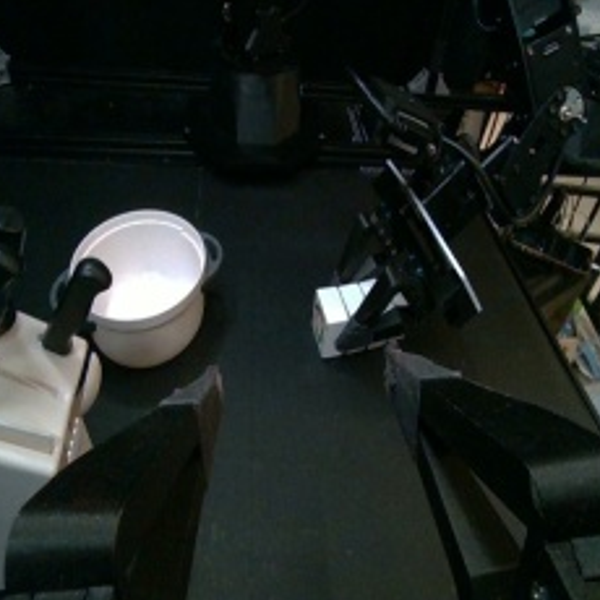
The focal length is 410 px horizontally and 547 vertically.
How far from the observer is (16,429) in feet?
0.75

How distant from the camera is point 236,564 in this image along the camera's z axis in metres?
0.33

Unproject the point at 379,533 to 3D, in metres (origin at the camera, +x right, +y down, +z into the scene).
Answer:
(0.069, 0.152, 0.349)

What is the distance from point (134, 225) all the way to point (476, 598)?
1.456 ft

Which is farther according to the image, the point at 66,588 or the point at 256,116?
the point at 256,116

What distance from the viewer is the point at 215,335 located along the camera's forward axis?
459 millimetres

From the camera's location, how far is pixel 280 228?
57.6 cm

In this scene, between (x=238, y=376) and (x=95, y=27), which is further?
(x=95, y=27)

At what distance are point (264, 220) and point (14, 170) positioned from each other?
1.246 feet

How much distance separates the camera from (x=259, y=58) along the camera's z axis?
59.4cm

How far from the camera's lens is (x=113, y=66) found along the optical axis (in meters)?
0.78

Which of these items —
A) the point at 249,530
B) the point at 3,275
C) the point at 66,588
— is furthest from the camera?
the point at 249,530

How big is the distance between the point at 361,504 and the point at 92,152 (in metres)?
0.57

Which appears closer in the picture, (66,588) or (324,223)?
(66,588)

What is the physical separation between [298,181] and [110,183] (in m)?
0.28

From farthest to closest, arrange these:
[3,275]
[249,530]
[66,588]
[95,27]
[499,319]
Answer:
[95,27] > [499,319] > [249,530] > [3,275] > [66,588]

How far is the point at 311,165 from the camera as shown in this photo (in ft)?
2.21

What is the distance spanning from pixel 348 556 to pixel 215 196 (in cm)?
41.9

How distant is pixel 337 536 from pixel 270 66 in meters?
0.48

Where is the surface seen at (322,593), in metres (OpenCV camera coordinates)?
(0.018, 0.175, 0.319)

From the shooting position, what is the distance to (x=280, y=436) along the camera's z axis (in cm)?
39.4

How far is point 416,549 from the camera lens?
0.34 m

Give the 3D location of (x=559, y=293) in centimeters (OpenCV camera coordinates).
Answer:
(56.4, -1.1, 88.3)
